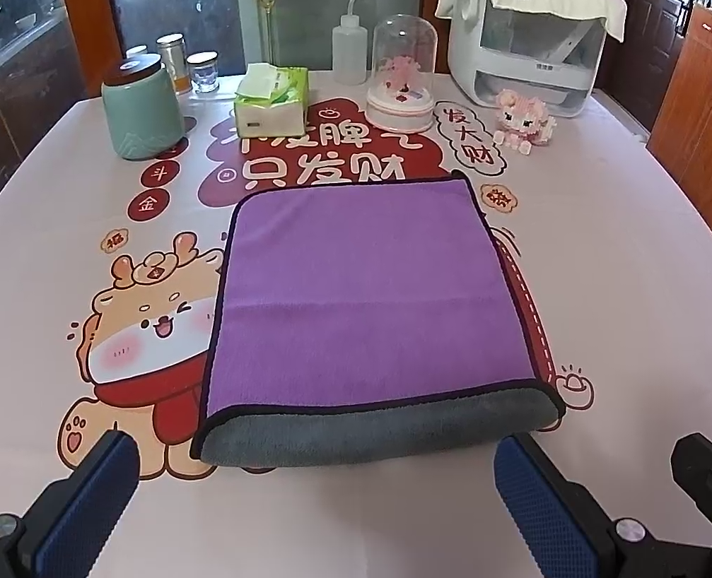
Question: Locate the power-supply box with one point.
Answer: I'd need a view that shows the power-supply box, and this one doesn't.

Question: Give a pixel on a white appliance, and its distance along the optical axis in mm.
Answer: (527, 33), 597 mm

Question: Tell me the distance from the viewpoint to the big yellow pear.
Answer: This photo doesn't show any big yellow pear.

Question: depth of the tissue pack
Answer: 554 mm

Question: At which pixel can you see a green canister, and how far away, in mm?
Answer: (142, 111), 505 mm

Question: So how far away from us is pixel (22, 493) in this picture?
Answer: 259 mm

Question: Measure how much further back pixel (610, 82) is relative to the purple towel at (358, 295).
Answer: 2278 mm

